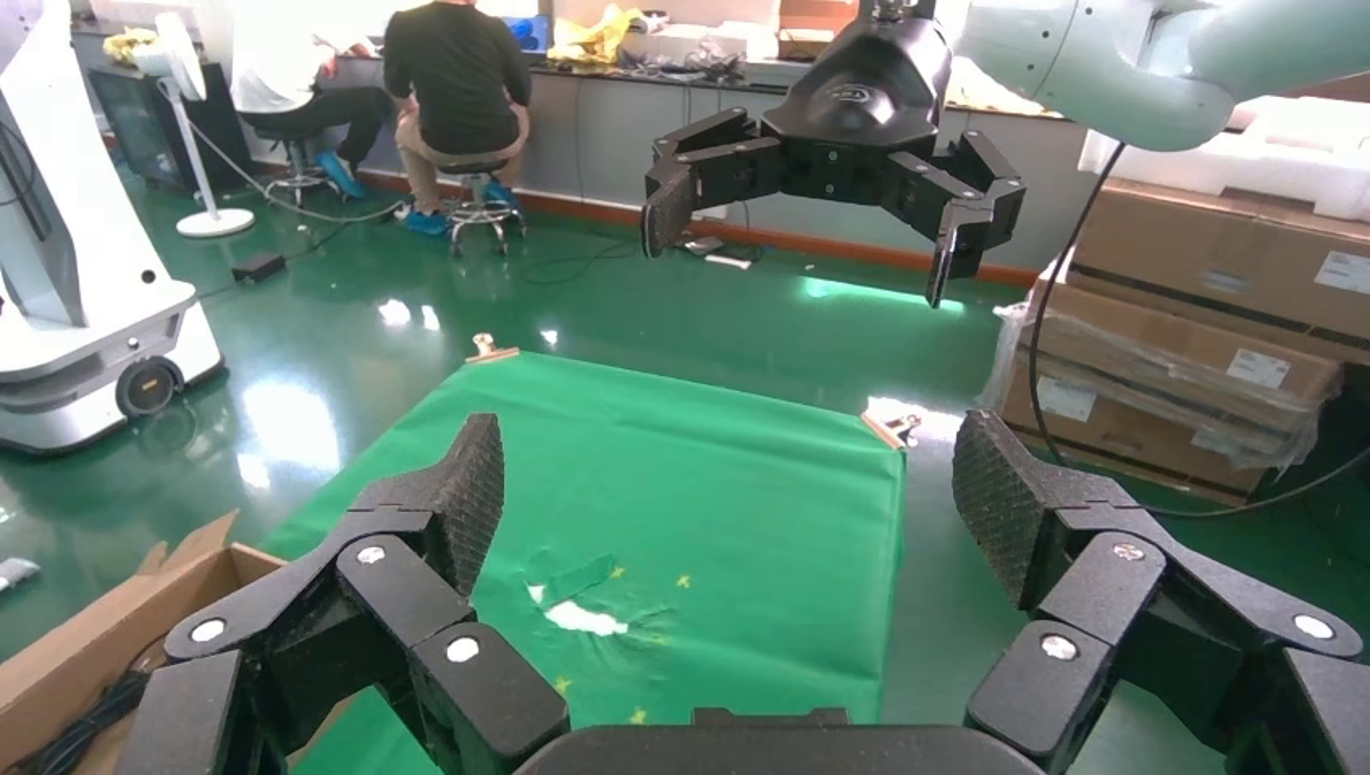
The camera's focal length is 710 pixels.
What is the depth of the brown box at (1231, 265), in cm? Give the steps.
Real span ≈ 29.2 cm
Opposite edges: (1217, 326), (1248, 200)
Span in pixels = √((1248 − 1217)² + (326 − 200)²) = 130 px
Distance from the camera = focal length × real span ÷ span in pixels = 710 × 29.2 ÷ 130 = 159.5 cm
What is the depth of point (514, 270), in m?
3.15
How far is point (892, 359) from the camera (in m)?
2.54
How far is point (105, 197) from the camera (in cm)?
197.7
